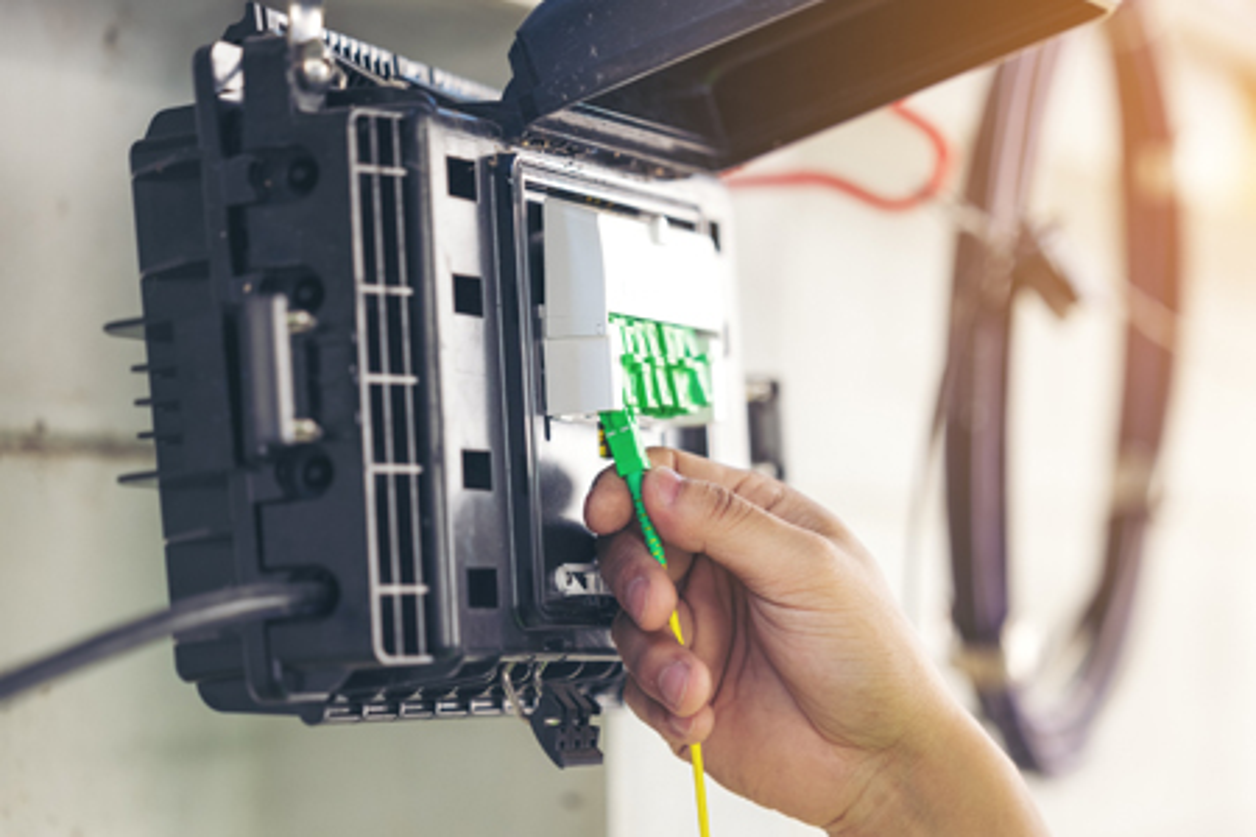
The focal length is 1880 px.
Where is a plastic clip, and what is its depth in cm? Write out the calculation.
Position in the image: (567, 726)
Edges: (551, 684), (584, 765)
Apparent size = √((584 − 551)² + (765 − 684)²) = 87 px
True size ≈ 2.9 cm
Depth = focal length × true size ÷ apparent size = 1880 × 2.9 ÷ 87 = 62.7 cm
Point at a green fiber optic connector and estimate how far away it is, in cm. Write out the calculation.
Position in the image: (632, 470)
Edges: (615, 411), (662, 564)
Apparent size = √((662 − 615)² + (564 − 411)²) = 160 px
True size ≈ 5.2 cm
Depth = focal length × true size ÷ apparent size = 1880 × 5.2 ÷ 160 = 61.1 cm
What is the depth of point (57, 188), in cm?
65.3
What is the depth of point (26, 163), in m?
0.645
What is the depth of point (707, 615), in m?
0.695
